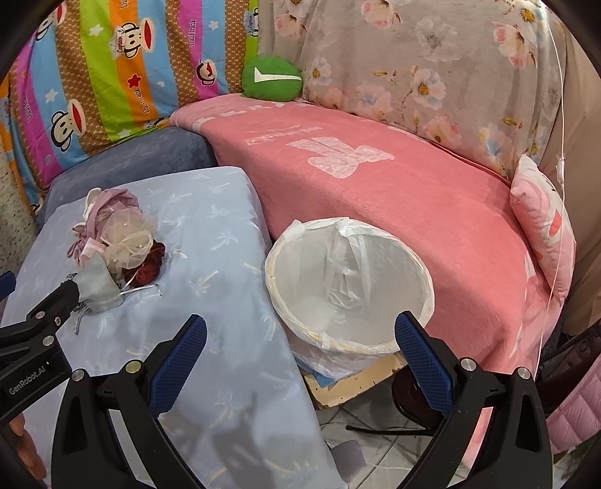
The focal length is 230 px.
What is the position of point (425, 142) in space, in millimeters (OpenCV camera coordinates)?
(499, -446, 771)

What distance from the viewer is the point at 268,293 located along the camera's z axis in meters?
0.304

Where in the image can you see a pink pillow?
(545, 226)

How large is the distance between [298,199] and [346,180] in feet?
0.378

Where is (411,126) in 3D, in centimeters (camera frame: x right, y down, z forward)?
(48.0, -55.1, 82.9)

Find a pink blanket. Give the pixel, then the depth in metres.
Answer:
(394,181), 0.495 metres

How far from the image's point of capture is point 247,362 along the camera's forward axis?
0.237 metres

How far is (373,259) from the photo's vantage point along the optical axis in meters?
0.430

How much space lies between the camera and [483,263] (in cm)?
33.3

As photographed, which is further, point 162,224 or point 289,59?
point 289,59

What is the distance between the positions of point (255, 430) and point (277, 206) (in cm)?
49.2

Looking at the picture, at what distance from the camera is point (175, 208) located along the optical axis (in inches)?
16.58

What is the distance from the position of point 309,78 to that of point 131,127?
37.36 inches

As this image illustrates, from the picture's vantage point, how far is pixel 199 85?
2.883ft

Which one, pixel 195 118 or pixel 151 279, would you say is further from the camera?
pixel 195 118

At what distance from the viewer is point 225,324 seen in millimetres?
266

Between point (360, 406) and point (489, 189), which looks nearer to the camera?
point (489, 189)

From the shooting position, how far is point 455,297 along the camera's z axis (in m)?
0.331

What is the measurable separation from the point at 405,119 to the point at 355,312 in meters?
0.852
